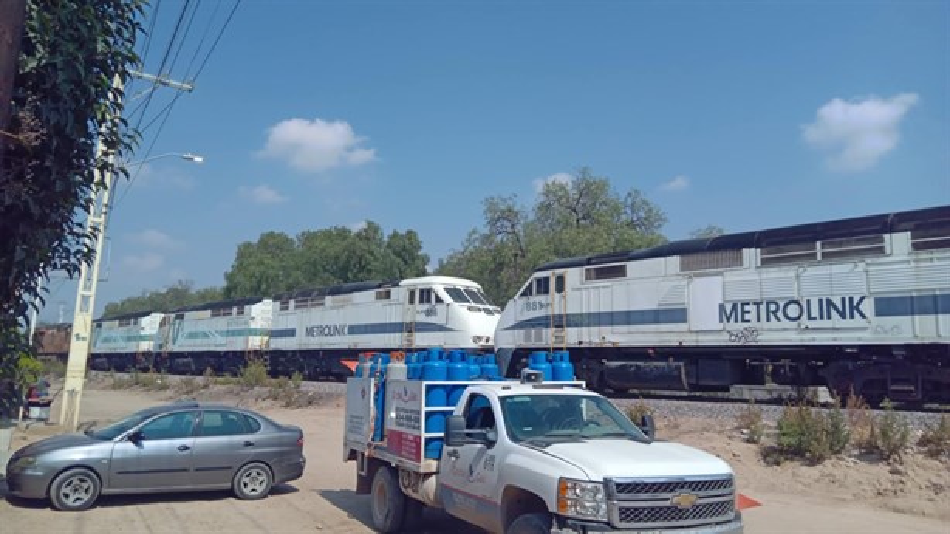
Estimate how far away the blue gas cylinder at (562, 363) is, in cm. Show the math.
Opposite edges: (562, 350), (562, 380)
Real size ≈ 36.5 cm
Apparent size = 380 - 350 = 30 px
Focal length ≈ 730 px
Distance = focal length * real size / apparent size = 730 * 36.5 / 30 = 888.2 cm
